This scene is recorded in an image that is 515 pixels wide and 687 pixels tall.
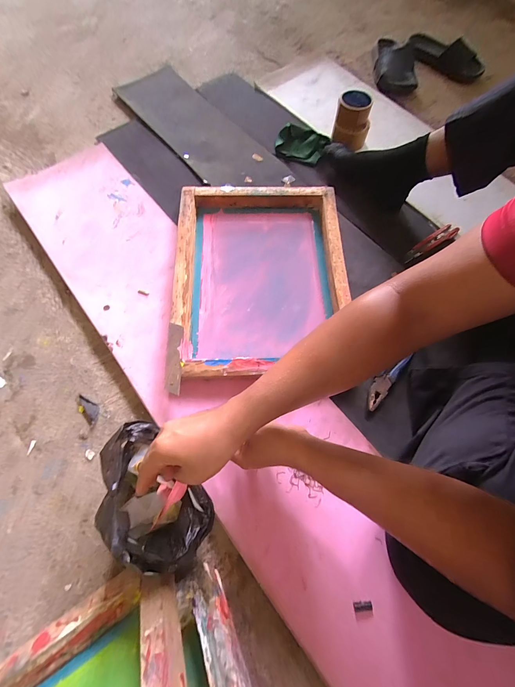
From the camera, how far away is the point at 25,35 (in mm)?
930

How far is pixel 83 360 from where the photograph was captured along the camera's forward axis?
1.815 ft

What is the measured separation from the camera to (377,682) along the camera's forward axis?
0.367 m

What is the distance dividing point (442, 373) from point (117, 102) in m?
1.123

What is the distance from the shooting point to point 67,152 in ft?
2.492

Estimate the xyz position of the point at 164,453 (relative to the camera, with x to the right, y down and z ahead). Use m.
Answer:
(-0.105, 0.125, 0.318)

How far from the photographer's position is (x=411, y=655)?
1.247 ft

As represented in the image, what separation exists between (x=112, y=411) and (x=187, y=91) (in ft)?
3.098

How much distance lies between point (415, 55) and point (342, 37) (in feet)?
1.020

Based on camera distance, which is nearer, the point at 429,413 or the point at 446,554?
the point at 446,554

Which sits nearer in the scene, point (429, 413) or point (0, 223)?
point (429, 413)

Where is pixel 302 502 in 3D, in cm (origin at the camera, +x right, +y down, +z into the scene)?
(7.3, 25.7, 45.5)

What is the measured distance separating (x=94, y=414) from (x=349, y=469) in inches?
17.47

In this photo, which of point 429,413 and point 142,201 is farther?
point 142,201

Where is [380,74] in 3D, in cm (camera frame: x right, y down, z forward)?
(36.2, -78.9, 82.4)

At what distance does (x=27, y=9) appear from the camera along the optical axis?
0.967m

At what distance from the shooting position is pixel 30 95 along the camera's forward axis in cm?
84.2

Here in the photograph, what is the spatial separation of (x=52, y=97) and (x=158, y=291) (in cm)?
77.3

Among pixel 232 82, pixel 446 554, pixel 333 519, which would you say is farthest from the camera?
pixel 232 82

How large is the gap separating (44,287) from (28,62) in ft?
2.825

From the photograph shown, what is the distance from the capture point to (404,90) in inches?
32.51

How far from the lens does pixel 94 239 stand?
0.641 m

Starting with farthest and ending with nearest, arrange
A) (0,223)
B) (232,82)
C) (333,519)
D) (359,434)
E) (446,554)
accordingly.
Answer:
(232,82)
(0,223)
(359,434)
(333,519)
(446,554)
